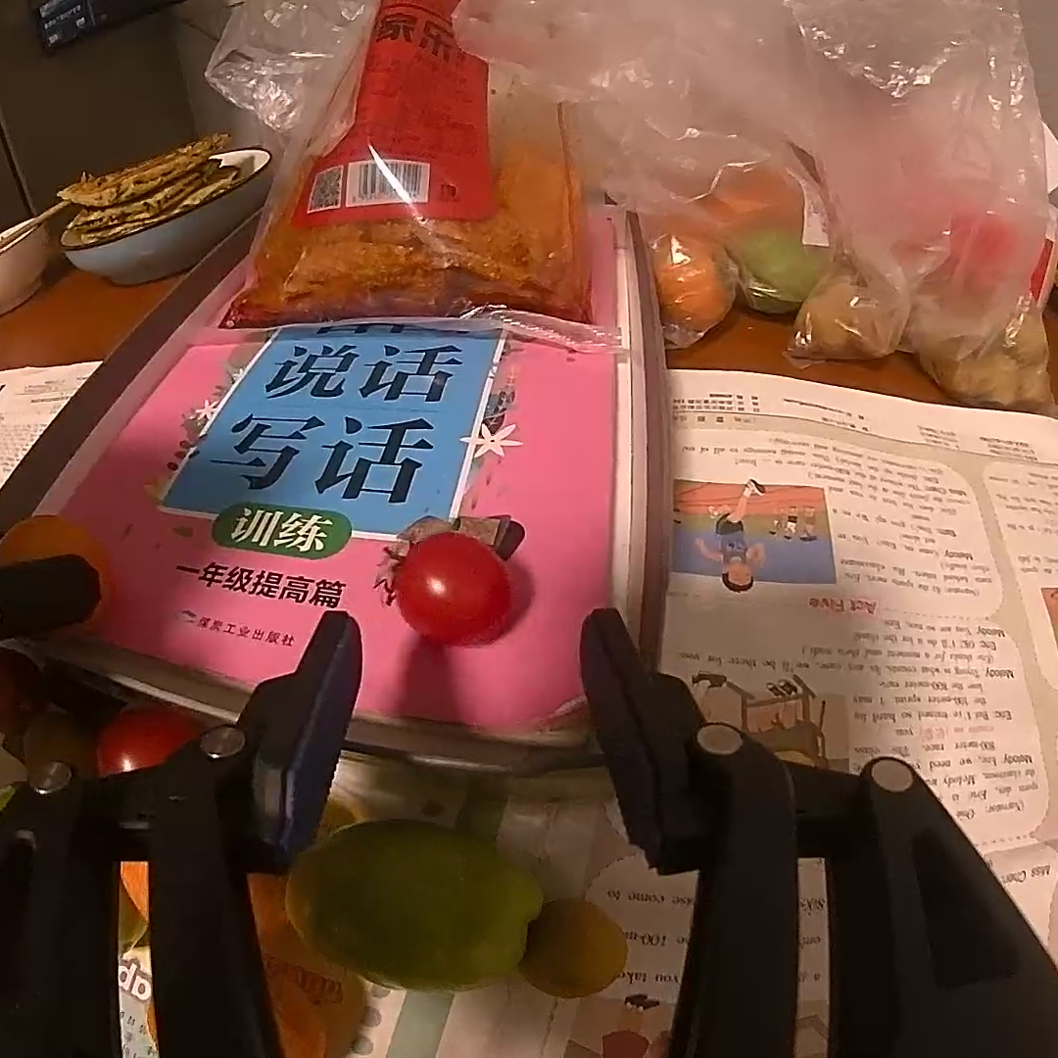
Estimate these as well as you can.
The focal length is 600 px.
Q1. In the photo, is the red tomato located at [452, 582] further right or further left than the newspaper located at [931, 587]?
A1. Left.

Q2. The gripper's maximum opening is 0.07 meters. Is the red tomato located at [452, 582] too wide to go between the fingers? Answer yes or no.
A2. No.

